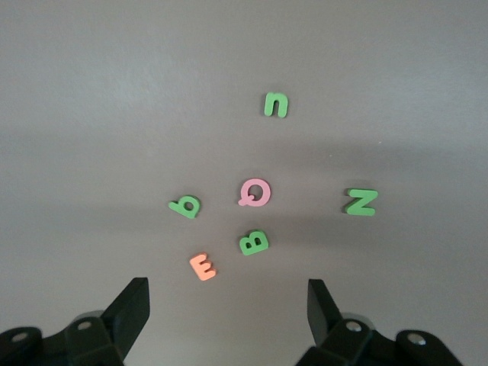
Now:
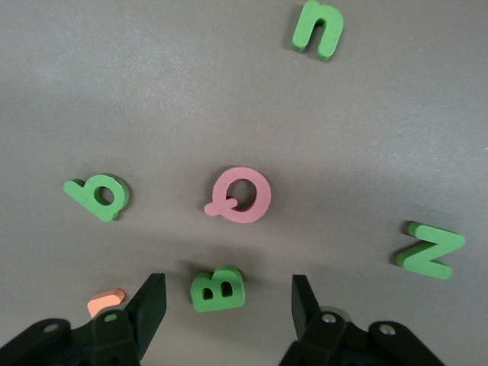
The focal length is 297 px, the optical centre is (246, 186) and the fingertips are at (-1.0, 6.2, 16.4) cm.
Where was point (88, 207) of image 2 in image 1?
[181, 213]
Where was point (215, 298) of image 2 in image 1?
[252, 246]
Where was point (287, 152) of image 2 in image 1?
[274, 166]
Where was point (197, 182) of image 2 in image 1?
[232, 190]
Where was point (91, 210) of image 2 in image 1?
[183, 214]
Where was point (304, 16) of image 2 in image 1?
[267, 100]
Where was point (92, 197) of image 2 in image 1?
[183, 207]
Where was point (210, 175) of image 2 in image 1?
[238, 185]
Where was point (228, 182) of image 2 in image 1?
[247, 187]
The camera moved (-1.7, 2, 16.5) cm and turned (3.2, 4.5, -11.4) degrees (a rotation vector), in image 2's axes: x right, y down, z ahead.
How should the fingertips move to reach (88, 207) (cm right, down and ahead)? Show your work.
In image 1: (181, 213)
Lens distortion: small
Without the rotation = (181, 213) rotated by (-3.2, -4.5, 11.4) degrees = (150, 214)
Disparity in x = 150 - 88 = 62 px
Pixels from centre = 150 - 246 = -96 px
Depth = (focal length * move right - pixels from centre * move ahead) / disparity = (297 * (-1.7) - (-96) * 16.5) / 62 = (-504.9 - (-1584)) / 62 = 1079.1 / 62 = 17.4 cm
Right of the camera ≈ -9.4 cm
Down from the camera ≈ 1.3 cm
Offset = (right, down, depth) - fingertips = (-9.4, 1.3, 17.4) - (-1.0, 6.2, 16.4) = (-8.4, -4.9, 1.0) cm
If I closed now, would that point be between the fingertips? no
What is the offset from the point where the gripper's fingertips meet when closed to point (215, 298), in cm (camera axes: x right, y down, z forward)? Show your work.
In image 1: (252, 246)
Lens distortion: small
Without the rotation = (252, 246) rotated by (-3.2, -4.5, 11.4) degrees = (215, 261)
Disparity in y = 261 - 298 = -37 px
Pixels from centre = 261 - 186 = 75 px
Depth = (focal length * move down - pixels from centre * move ahead) / disparity = (297 * 2 - 75 * 16.5) / (-37) = (594 - 1237.5) / (-37) = -643.5 / (-37) = 17.4 cm
Right of the camera = (x - centre x) * depth / focal length = (215 - 246) * 17.4 / 297 = -1.8 cm
Down from the camera = (y - centre y) * depth / focal length = (298 - 186) * 17.4 / 297 = 6.6 cm
Offset = (right, down, depth) - fingertips = (-1.8, 6.6, 17.4) - (-1.0, 6.2, 16.4) = (-0.8, 0.4, 1.0) cm
If I closed now, would that point be between the fingertips? maybe
